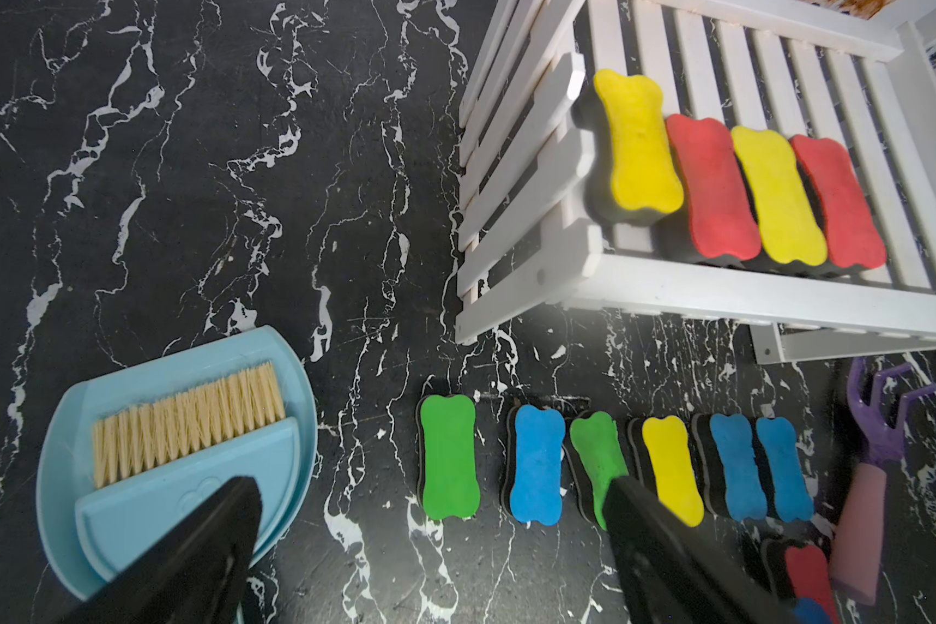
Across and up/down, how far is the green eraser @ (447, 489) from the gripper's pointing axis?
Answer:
The alignment correction needed for the green eraser @ (447, 489) in the end effector's frame is 0.8 centimetres to the right and 12.9 centimetres down.
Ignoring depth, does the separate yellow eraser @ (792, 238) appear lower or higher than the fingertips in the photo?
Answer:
The separate yellow eraser @ (792, 238) is higher in the photo.
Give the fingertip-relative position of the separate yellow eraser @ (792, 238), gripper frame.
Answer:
Travel 16.6 centimetres to the right, 3.1 centimetres up and 9.8 centimetres forward.
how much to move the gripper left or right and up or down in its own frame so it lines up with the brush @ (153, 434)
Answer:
The sideways and vertical offset from the gripper's axis to the brush @ (153, 434) is 17.1 centimetres to the left and 8.7 centimetres down.
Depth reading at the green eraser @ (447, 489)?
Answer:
Roughly 23.9 centimetres from the viewpoint.
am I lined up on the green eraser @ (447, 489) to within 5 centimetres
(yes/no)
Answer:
no
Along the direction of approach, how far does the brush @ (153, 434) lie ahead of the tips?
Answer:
About 10.0 centimetres, forward only.
